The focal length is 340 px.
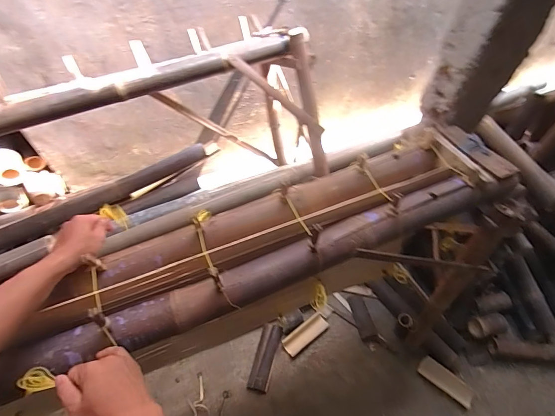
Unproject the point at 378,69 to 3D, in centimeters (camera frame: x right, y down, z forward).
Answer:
(48.9, -67.3, 163.6)

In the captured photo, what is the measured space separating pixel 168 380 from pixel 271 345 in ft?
1.430

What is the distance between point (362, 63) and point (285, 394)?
147.0cm

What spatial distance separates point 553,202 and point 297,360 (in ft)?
3.551

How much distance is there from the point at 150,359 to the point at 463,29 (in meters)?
1.163

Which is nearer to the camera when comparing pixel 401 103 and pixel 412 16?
pixel 412 16

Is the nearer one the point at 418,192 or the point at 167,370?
the point at 418,192

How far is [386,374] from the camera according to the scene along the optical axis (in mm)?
1364

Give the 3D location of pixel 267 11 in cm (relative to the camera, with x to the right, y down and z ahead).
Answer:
(-3.7, -70.9, 121.4)

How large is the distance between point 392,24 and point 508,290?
128.9 cm

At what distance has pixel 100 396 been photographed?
1.407 ft

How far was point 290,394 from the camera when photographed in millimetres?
1331

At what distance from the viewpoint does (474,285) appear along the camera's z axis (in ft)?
4.741

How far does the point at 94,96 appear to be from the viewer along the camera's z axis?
36.17 inches

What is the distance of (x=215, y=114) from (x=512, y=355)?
1612 mm

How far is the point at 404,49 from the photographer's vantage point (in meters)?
1.620

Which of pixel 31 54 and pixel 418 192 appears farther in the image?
pixel 31 54

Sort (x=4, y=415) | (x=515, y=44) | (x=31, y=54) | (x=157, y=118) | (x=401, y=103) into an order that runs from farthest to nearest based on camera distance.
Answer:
(x=401, y=103), (x=157, y=118), (x=31, y=54), (x=515, y=44), (x=4, y=415)

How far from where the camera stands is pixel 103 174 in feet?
4.896

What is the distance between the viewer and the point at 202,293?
0.586m

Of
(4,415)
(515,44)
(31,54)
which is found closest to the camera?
(4,415)

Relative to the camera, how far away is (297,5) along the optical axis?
124.1 centimetres

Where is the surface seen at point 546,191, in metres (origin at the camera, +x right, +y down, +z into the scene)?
(0.858, -0.052, 1.074)
